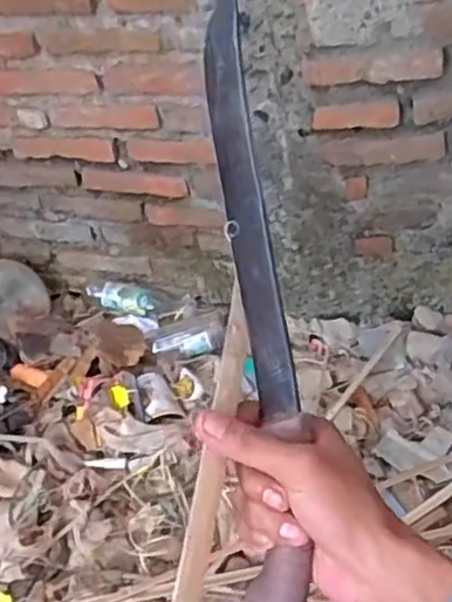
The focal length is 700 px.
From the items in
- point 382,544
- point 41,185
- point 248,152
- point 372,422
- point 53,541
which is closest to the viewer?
point 382,544

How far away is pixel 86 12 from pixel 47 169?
1.142ft

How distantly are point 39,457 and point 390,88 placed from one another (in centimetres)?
87.1

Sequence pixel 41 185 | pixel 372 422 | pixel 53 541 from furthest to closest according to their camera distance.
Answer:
1. pixel 41 185
2. pixel 372 422
3. pixel 53 541

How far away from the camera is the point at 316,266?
1378mm

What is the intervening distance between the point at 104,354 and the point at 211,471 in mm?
1008

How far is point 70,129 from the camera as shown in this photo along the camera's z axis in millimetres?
1355

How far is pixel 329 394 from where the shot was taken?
127.7 centimetres

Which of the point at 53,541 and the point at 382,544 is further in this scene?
the point at 53,541

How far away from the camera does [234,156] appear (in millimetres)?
463

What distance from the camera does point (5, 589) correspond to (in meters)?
1.117

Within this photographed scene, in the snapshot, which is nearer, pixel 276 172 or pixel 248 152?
pixel 248 152

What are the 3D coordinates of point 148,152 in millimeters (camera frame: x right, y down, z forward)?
(-146, -280, 1333)

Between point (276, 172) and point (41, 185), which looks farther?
point (41, 185)

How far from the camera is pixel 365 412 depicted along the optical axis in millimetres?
1255

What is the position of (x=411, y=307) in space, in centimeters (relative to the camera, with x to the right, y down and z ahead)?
(38.0, 1.3, 141.0)

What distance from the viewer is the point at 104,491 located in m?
1.178

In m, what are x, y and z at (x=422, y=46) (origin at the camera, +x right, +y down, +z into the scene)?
(0.311, -0.404, 1.097)

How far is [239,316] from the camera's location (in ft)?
1.491

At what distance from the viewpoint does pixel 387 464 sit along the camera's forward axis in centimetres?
117.6

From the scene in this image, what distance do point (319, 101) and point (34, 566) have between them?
88.7 centimetres

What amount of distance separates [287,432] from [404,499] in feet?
2.699

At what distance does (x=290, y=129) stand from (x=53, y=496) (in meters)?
0.739
